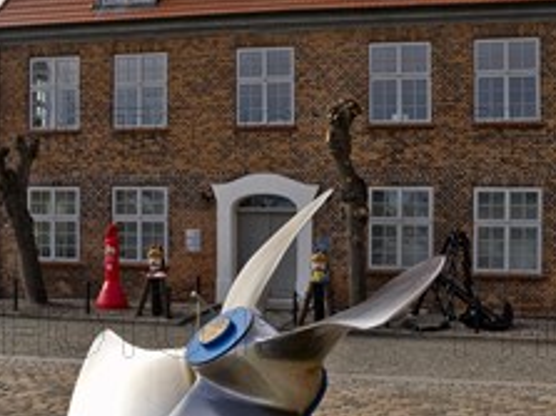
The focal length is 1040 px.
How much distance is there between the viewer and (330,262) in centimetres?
2220

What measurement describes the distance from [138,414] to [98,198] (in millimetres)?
17009

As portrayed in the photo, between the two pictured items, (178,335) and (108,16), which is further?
(108,16)

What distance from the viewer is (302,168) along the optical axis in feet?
73.5

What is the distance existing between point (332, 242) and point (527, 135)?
4.52m

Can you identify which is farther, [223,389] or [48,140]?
[48,140]

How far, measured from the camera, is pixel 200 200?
22919 millimetres

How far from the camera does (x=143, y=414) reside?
22.6ft

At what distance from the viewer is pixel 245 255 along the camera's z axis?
22.8m

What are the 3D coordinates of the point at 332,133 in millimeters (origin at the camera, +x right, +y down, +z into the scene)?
(946, -1316, 18383)

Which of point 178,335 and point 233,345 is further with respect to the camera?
point 178,335

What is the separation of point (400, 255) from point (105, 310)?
6.28 m

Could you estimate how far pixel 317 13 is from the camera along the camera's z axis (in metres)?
22.1

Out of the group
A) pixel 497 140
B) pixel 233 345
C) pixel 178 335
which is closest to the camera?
pixel 233 345

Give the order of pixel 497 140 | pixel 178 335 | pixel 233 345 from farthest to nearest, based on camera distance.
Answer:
1. pixel 497 140
2. pixel 178 335
3. pixel 233 345

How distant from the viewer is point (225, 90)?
22775mm

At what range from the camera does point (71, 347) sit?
15.8m

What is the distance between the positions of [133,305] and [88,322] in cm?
289

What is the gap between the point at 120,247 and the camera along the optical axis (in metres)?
23.3

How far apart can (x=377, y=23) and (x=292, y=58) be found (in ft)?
6.33

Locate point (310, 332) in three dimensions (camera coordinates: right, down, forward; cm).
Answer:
(19, 74, 626)

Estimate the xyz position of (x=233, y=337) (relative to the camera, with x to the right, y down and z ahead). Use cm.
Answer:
(-29, 82, 658)

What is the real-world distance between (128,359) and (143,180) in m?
16.0
